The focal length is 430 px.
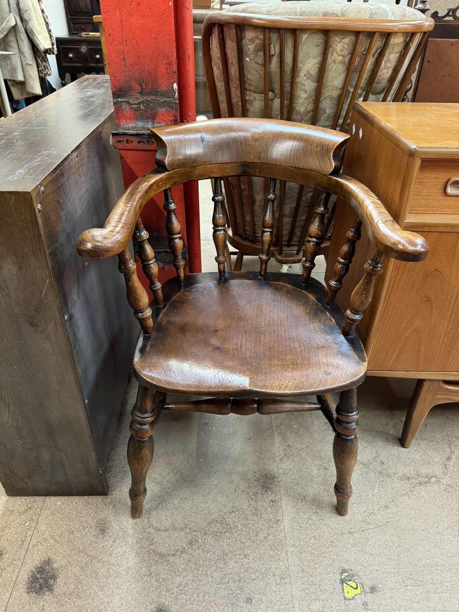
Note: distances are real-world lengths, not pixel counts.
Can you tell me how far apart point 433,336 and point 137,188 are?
82 cm

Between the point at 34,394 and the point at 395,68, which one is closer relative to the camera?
the point at 34,394

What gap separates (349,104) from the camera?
55.7 inches

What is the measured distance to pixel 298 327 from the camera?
1.02 m

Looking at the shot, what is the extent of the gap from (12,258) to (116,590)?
78cm

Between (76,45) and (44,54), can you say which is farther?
(76,45)

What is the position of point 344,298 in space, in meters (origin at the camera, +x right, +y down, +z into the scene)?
(0.37, -0.03, 1.39)

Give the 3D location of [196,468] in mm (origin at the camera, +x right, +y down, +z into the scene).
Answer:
(-97, 477, 1263)

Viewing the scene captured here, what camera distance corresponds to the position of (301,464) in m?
1.28

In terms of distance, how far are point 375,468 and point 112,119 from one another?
51.4 inches

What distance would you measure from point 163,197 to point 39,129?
36 centimetres

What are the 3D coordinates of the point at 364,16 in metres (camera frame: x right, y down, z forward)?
(0.40, -0.86, 1.29)

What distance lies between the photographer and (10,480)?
1142 mm

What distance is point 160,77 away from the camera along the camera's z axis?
1.09 m

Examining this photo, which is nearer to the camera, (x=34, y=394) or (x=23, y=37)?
(x=34, y=394)

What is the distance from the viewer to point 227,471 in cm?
126

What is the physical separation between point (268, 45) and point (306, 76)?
15 cm

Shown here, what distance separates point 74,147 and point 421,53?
1192 mm

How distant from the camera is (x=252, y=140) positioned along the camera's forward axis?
1.08 m

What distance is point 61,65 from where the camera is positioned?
15.3 feet

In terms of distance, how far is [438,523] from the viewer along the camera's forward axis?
3.73 feet

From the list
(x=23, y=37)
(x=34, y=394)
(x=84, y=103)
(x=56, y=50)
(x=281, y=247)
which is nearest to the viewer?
(x=34, y=394)

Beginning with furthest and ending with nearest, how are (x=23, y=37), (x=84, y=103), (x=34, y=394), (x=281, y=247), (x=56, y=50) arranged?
1. (x=56, y=50)
2. (x=23, y=37)
3. (x=281, y=247)
4. (x=84, y=103)
5. (x=34, y=394)
